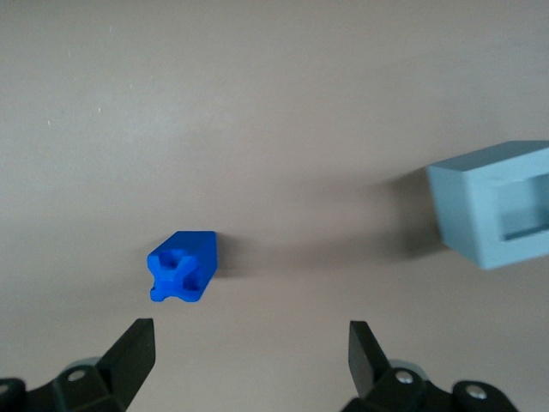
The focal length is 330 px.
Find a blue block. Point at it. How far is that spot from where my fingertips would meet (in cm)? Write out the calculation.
Where the fingertips would meet: at (257, 320), depth ≈ 15.5 cm
Blue block: at (491, 190), depth ≈ 27.4 cm
Forward = object depth − fingertip depth = 27.4 − 15.5 = 11.9 cm
Right of the fingertips ≈ 18.7 cm
Down from the fingertips ≈ -6.6 cm
Straight-line distance = √(forward² + right² + down²) = √(11.9² + 18.7² + (-6.6)²) = 23.1 cm
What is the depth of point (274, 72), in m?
0.338
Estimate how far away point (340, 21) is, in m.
0.327
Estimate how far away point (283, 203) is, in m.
0.363
